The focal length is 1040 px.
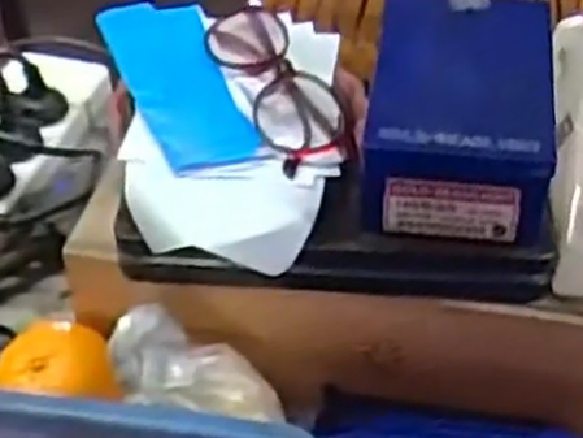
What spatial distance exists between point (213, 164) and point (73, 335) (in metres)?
0.12

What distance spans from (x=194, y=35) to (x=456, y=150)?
7.10 inches

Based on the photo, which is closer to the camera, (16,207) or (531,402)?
(531,402)

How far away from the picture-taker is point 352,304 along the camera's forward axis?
1.770 feet

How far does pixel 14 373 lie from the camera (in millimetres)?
548

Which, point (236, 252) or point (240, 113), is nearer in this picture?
point (236, 252)

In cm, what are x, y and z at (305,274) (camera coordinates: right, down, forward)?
(0.7, 2.8, 52.5)

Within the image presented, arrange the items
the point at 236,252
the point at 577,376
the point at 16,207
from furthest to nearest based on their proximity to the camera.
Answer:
the point at 16,207 > the point at 577,376 > the point at 236,252

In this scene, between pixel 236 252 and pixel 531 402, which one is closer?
pixel 236 252

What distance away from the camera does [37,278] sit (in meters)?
0.67

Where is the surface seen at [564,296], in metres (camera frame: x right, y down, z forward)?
(0.139, 0.040, 0.521)

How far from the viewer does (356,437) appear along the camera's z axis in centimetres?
53.9

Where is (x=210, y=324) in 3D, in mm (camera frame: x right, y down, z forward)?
(-43, 57, 569)

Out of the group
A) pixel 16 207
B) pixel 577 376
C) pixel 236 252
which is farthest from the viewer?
pixel 16 207

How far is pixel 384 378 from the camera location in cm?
57.2

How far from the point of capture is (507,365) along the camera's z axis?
537 millimetres

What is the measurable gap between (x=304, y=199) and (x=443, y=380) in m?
0.14

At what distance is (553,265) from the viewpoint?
0.51 meters

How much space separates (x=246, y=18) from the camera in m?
0.60

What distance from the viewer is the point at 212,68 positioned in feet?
1.84

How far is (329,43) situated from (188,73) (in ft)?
0.28

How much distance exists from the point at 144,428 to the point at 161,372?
27 millimetres

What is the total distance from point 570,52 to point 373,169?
16.6cm
